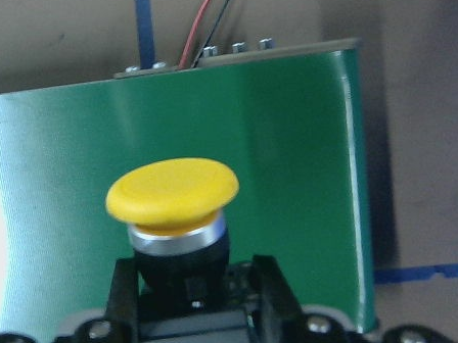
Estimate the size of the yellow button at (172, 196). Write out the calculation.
Real size: about 4.3 cm
Edges: (107, 196), (234, 196)
Apparent size = 234 - 107 = 127 px
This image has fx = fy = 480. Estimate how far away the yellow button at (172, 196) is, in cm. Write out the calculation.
Depth = focal length * real size / apparent size = 480 * 4.3 / 127 = 16.3 cm
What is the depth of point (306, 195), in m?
0.25
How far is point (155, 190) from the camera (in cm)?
16.0
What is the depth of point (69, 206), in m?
0.26
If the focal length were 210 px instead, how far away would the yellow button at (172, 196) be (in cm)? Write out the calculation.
Depth = focal length * real size / apparent size = 210 * 4.3 / 127 = 7.1 cm
